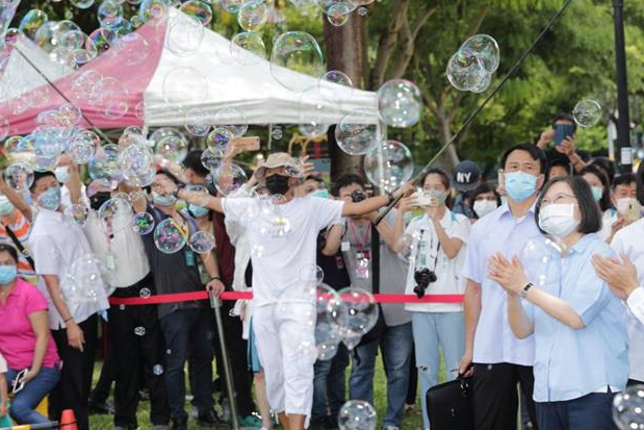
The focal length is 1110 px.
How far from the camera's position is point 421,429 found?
825 centimetres

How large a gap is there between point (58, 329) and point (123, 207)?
3.29 feet

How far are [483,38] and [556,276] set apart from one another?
8.13 feet

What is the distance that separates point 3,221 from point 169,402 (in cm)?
232

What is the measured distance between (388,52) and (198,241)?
989 centimetres

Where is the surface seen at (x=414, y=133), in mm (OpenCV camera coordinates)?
(2461, -2156, 29348)

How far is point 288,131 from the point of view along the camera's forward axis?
13986mm

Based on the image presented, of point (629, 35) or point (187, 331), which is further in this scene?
point (629, 35)

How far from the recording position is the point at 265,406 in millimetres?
8370

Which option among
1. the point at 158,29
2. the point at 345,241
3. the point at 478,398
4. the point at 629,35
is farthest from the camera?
the point at 629,35

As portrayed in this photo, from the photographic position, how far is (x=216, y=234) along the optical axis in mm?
8945

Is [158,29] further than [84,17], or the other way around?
[84,17]

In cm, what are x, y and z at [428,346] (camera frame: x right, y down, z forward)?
(75, 93, 778)

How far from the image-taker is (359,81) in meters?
13.4

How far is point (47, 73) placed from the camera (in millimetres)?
12720

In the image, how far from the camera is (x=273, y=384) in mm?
7173

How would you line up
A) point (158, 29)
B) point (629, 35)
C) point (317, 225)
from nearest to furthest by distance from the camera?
point (317, 225)
point (158, 29)
point (629, 35)

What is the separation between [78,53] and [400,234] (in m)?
5.15

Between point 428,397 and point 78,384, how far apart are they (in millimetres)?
3504

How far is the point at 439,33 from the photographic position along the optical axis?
66.5ft

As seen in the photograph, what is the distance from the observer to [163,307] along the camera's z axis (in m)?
8.62

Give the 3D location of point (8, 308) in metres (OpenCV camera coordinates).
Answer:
(-2.17, 0.65, 7.81)

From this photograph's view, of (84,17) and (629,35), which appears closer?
(84,17)
